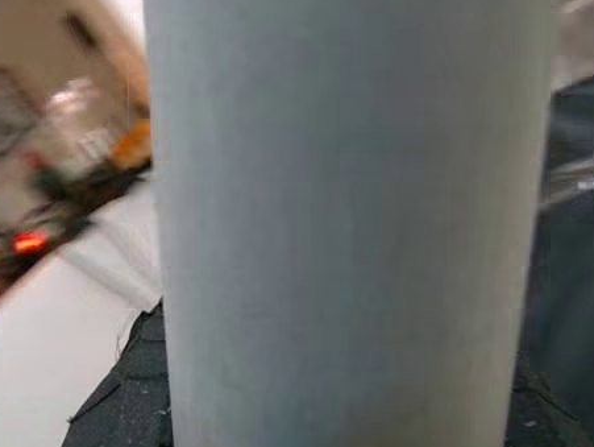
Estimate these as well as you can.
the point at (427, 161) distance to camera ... 0.049 m
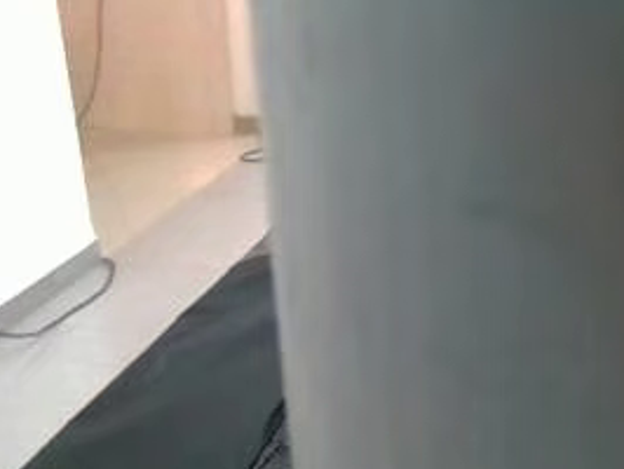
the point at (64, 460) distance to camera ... 0.444 m
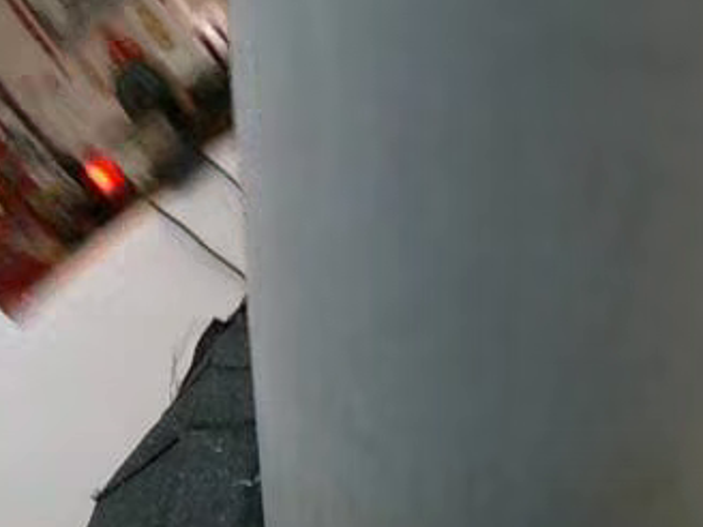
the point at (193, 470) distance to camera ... 0.069 m
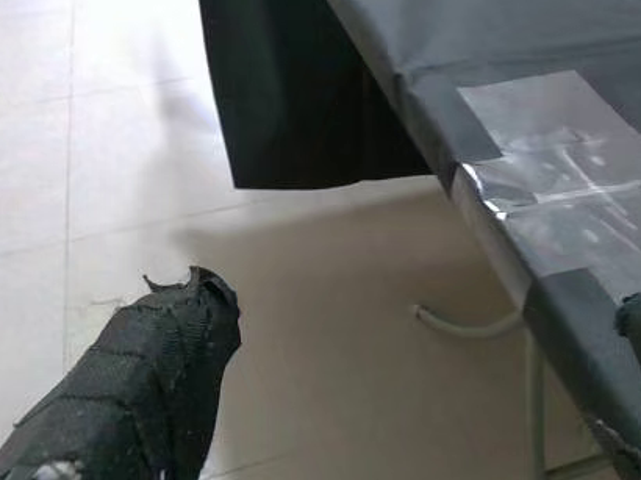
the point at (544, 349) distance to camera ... 0.172 m
